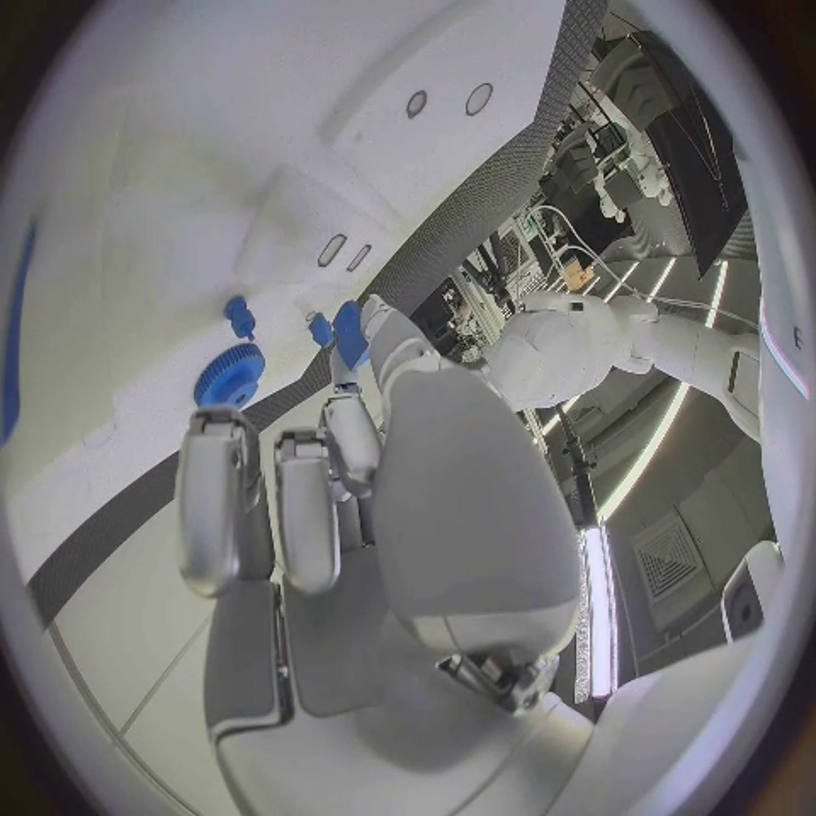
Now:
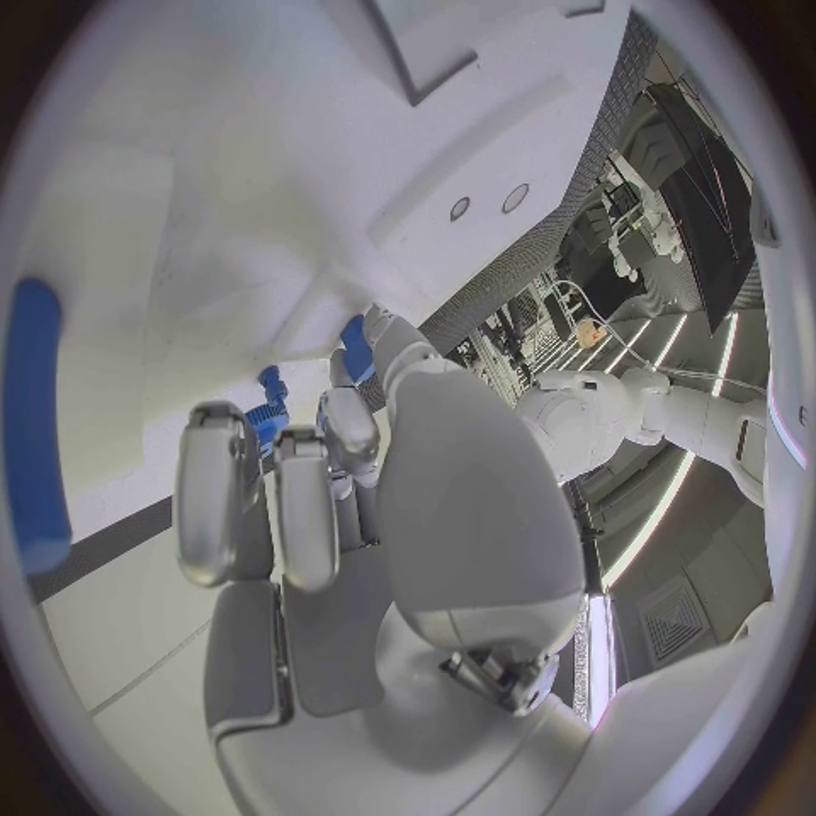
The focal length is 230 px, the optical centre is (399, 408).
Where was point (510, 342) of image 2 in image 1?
[495, 279]
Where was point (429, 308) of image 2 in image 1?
[402, 230]
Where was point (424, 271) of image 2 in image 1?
[388, 180]
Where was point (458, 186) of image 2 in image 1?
[411, 77]
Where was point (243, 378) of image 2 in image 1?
[209, 314]
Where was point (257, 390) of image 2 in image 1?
[225, 326]
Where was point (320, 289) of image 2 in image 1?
[277, 199]
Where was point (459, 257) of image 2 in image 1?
[426, 167]
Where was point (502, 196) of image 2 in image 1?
[463, 94]
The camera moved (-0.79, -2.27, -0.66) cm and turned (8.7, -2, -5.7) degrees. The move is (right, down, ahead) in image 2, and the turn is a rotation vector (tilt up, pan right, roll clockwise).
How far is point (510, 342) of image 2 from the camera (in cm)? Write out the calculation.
Match in image 1: (495, 279)
Lens distortion: too large to triangulate
Depth ≈ 68.8 cm
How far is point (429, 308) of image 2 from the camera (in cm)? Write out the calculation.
Match in image 1: (402, 230)
Lens distortion: too large to triangulate
Depth ≈ 19.8 cm
